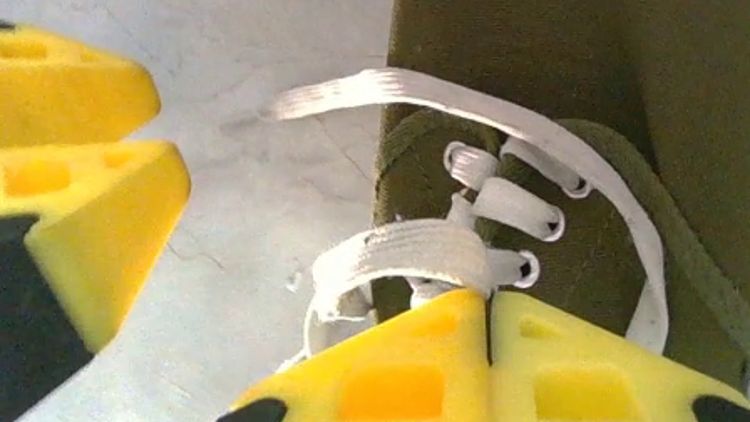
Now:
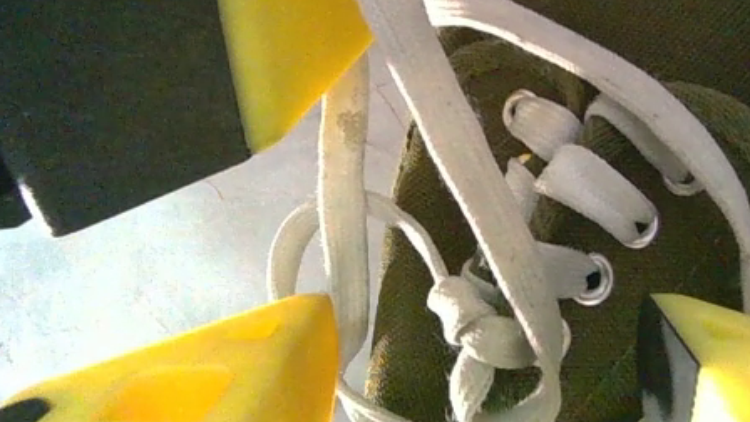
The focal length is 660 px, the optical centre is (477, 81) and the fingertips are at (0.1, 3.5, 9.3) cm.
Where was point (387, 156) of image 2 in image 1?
[363, 205]
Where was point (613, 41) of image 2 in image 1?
[514, 93]
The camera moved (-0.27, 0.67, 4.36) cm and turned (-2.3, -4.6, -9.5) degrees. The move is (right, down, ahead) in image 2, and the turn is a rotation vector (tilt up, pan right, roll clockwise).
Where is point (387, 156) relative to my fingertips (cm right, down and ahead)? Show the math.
Match in image 1: (363, 205)
Lens distortion: small, but the shift is too small to rely on once the turn is undone
Estimated depth ~ 19.2 cm
Right of the camera = (x - centre x) * depth / focal length = (387 - 477) * 19.2 / 660 = -2.6 cm
Down from the camera = (y - centre y) * depth / focal length = (156 - 81) * 19.2 / 660 = 2.2 cm
Offset = (right, down, depth) - fingertips = (-2.6, 2.2, 19.2) - (0.1, 3.5, 9.3) = (-2.7, -1.3, 9.9) cm
Is that point where the fingertips would close? no
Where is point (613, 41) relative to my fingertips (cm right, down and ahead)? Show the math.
Match in image 1: (514, 93)
Lens distortion: small
With the camera's turn undone = (514, 93) rotated by (2.3, 4.6, 9.5) degrees = (567, 77)
Parallax in x = 567 - 613 = -46 px
Pixels from centre = 567 - 477 = 90 px
Depth = (focal length * move right - pixels from centre * move ahead) / parallax = (660 * (-0.27) - 90 * 4.36) / (-46) = (-178.2 - 392.4) / (-46) = -570.6 / (-46) = 12.4 cm
Right of the camera = (x - centre x) * depth / focal length = (613 - 477) * 12.4 / 660 = 2.6 cm
Down from the camera = (y - centre y) * depth / focal length = (41 - 81) * 12.4 / 660 = -0.8 cm
Offset = (right, down, depth) - fingertips = (2.6, -0.8, 12.4) - (0.1, 3.5, 9.3) = (2.5, -4.3, 3.1) cm
Is that point where the fingertips would close? no
